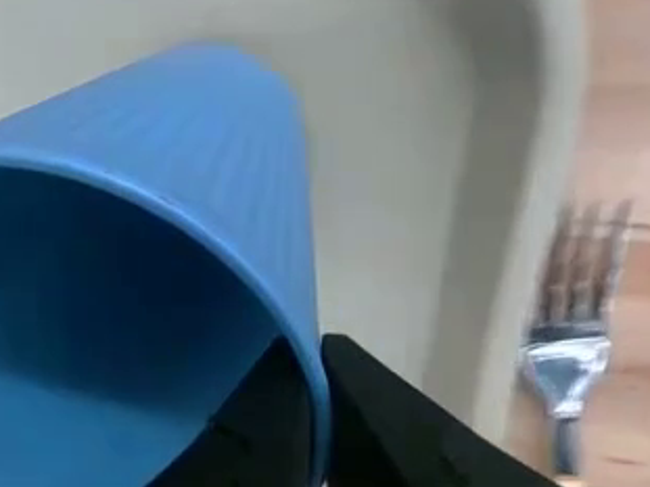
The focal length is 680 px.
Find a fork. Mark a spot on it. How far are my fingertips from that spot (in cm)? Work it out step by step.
Where the fingertips would meet: pixel (317, 361), depth: about 10.9 cm
Fork: pixel (565, 350), depth: about 19.8 cm
Ahead = object depth - fingertip depth = 19.8 - 10.9 = 8.9 cm
Right of the fingertips: about 8.1 cm
Down from the fingertips: about 1.2 cm
Total distance = sqrt(ahead^2 + right^2 + down^2) = sqrt(8.9^2 + 8.1^2 + 1.2^2) = 12.1 cm
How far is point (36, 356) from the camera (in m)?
0.141
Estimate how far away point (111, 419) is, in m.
0.139
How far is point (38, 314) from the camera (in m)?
0.146
